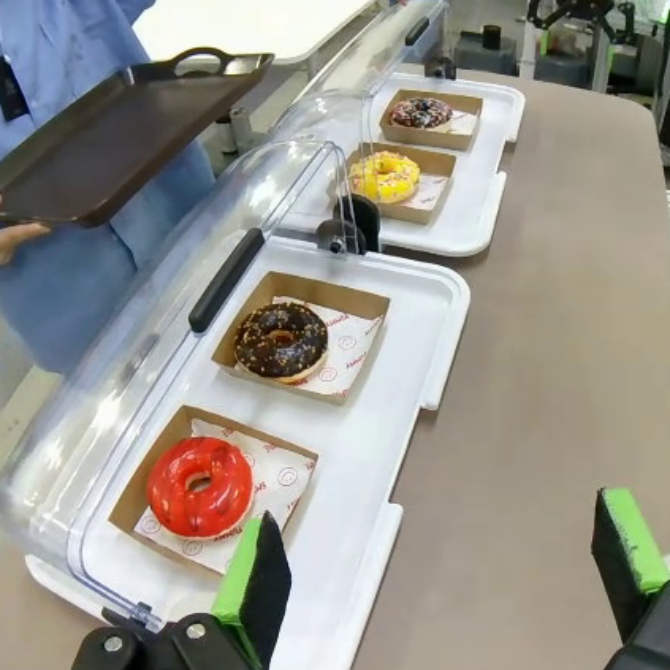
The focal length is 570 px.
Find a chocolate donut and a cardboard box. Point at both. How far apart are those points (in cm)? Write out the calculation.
Chocolate donut: at (284, 338), depth ≈ 54.7 cm
Cardboard box: at (347, 300), depth ≈ 59.5 cm
Offset across the image ≈ 7.0 cm
Depth offset = 59.5 - 54.7 = 4.8 cm
Straight-line distance = sqrt(offset across the image^2 + depth offset^2) = sqrt(7.0^2 + 4.8^2) = 8.5 cm
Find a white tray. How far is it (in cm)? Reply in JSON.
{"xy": [344, 525], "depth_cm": 45.4}
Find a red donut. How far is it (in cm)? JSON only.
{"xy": [200, 482], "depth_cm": 45.5}
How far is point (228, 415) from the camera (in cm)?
52.4
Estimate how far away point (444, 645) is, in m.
0.40
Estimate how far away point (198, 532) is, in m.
0.42
